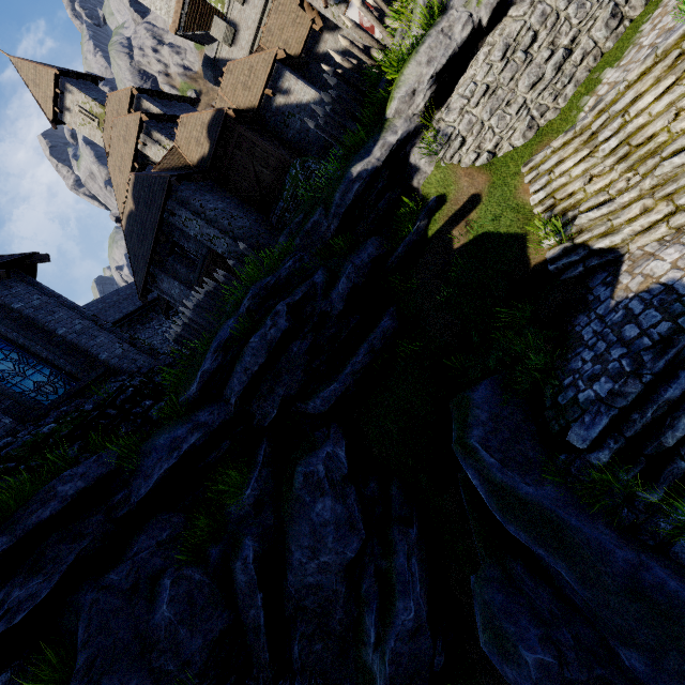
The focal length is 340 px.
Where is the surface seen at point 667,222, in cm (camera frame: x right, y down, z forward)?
(603, -224, 636)

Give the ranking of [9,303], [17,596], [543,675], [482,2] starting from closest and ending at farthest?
[543,675] → [17,596] → [482,2] → [9,303]

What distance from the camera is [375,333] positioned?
9734mm

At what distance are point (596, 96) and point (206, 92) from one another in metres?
86.3

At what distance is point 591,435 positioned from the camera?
17.6 feet

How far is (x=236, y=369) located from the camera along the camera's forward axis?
872cm

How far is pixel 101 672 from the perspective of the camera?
6.31m

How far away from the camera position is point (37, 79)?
26281mm

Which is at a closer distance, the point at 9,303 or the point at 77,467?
the point at 77,467

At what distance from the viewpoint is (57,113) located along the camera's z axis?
1062 inches

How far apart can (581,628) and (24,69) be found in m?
43.6

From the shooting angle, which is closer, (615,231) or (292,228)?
(615,231)

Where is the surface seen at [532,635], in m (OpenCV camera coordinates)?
(2.56, 3.94, 4.61)

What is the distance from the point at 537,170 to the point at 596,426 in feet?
22.2

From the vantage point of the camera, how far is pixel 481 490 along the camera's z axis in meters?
5.82

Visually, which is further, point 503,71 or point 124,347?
point 124,347

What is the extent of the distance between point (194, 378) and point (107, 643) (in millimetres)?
5415

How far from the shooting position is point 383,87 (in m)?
11.4

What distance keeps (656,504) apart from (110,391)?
1254cm

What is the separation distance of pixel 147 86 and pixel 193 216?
91.1 m

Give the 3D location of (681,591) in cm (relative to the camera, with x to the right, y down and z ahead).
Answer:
(418, 307, 423)

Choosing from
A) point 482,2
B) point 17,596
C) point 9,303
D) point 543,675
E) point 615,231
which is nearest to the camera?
point 543,675

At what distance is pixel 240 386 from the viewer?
8648 millimetres
